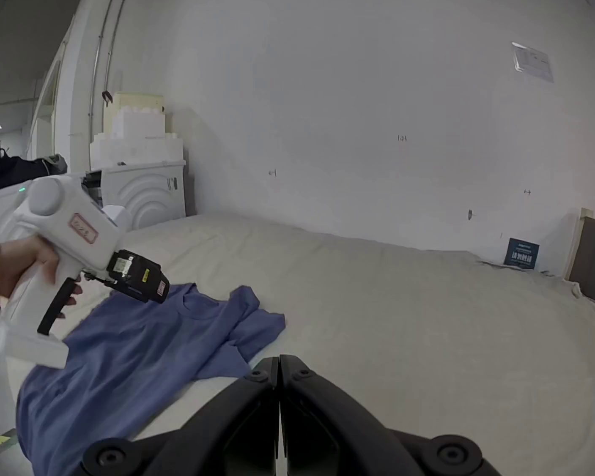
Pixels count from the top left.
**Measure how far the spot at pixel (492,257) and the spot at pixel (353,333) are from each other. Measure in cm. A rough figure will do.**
90 cm

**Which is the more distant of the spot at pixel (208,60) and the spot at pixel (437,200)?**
The spot at pixel (208,60)

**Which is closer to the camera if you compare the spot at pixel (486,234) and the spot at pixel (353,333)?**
The spot at pixel (353,333)

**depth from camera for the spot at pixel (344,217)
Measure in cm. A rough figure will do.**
114 cm

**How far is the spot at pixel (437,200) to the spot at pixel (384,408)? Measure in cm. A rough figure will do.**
92 cm

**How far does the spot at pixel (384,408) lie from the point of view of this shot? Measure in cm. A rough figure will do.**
25 cm

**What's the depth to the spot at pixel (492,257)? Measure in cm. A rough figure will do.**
85 cm

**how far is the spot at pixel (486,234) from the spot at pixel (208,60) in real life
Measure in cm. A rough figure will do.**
185 cm

